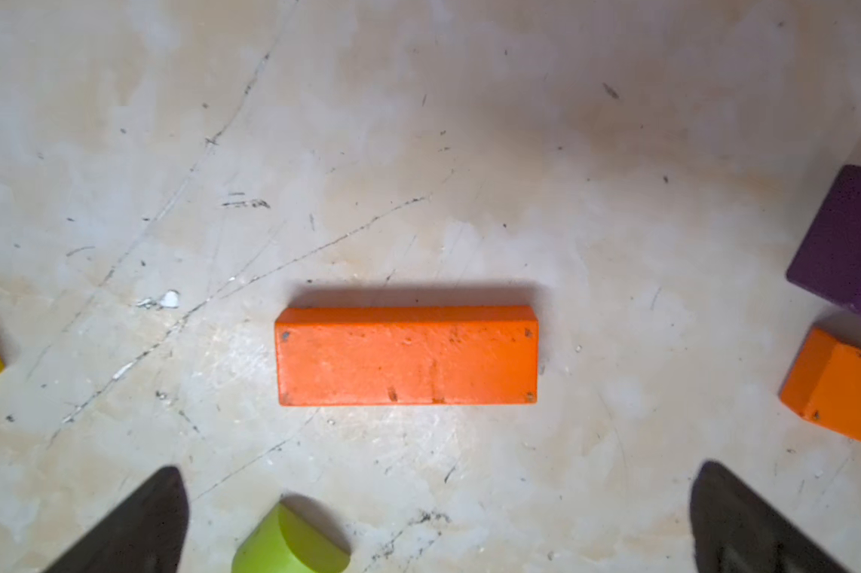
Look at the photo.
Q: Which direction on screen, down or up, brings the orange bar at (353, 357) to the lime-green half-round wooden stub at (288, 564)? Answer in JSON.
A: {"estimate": "down"}
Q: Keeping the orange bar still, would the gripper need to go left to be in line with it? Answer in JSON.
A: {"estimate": true}
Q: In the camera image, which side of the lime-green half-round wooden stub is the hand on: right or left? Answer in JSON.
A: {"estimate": "right"}
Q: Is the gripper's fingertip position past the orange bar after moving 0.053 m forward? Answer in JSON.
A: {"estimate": false}
